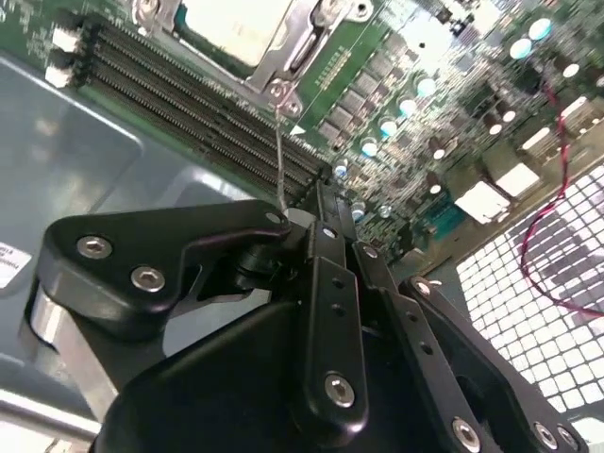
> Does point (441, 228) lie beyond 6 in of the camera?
Yep.
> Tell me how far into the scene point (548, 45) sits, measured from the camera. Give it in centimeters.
16.9 cm, roughly.
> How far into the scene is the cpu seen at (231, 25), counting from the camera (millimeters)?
Close to 171 mm.
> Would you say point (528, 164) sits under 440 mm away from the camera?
Yep.
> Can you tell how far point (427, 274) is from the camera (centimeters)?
22.5 cm or so.
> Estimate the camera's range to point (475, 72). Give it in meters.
It's about 0.180 m away.
